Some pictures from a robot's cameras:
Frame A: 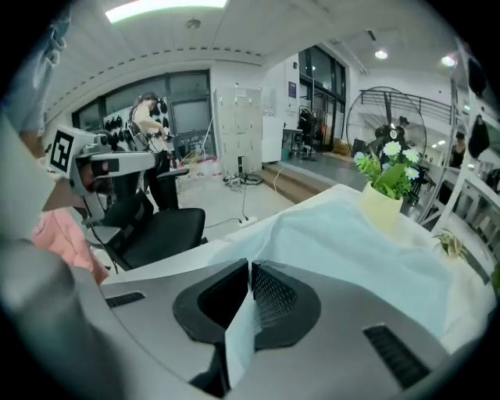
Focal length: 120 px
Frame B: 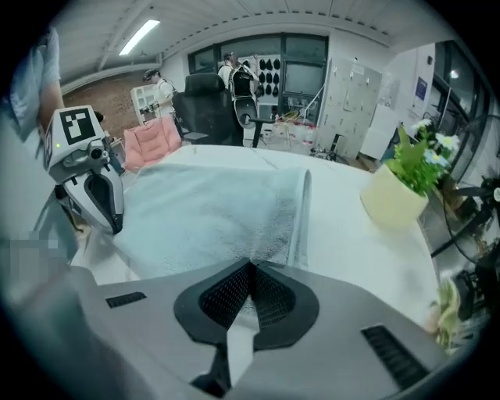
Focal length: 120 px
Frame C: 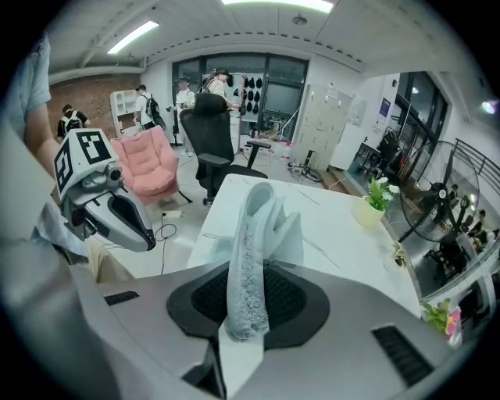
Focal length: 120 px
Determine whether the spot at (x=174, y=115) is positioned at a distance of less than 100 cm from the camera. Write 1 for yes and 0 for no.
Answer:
0
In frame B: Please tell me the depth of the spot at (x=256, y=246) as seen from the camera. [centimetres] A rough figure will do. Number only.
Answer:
12
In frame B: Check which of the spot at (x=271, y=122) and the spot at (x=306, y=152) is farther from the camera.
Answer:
spot at (x=306, y=152)
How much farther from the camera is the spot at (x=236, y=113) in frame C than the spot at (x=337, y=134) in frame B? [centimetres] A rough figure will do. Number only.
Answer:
28
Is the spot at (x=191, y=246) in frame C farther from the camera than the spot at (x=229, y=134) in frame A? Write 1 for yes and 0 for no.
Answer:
0
